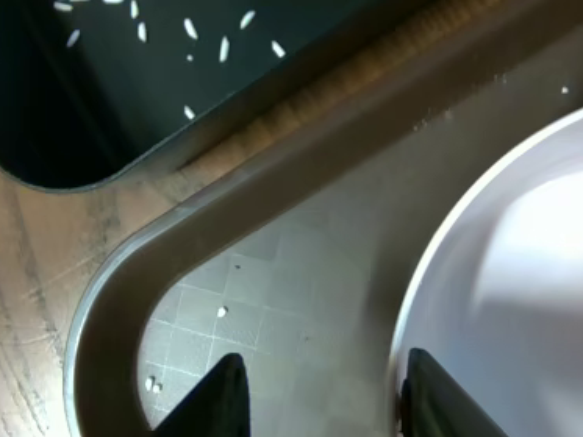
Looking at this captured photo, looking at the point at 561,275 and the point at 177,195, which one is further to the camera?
the point at 177,195

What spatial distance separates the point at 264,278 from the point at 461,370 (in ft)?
0.19

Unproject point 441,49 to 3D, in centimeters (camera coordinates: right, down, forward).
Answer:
(3.9, -4.4, 12.8)

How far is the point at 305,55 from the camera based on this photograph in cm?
13.2

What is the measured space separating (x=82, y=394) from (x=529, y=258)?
12.7 cm

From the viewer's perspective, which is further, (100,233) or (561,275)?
(100,233)

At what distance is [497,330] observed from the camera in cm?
13.0

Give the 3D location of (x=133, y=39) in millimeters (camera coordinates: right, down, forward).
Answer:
(-48, -55, 156)

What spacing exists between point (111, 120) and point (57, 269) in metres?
0.05

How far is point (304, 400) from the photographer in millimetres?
145

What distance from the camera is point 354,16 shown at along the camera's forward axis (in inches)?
5.20

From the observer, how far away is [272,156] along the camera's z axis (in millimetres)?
134

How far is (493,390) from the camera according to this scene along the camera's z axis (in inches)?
5.08

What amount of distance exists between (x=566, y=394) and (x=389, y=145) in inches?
3.18

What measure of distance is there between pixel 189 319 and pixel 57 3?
10.7cm

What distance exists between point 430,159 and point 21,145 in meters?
0.11

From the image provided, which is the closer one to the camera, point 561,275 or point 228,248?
point 561,275

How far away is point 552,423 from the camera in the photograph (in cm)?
12.9

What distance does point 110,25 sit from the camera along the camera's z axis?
158 mm

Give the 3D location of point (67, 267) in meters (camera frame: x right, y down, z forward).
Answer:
(-0.069, 0.015, 0.162)

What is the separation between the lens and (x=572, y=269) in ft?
0.41
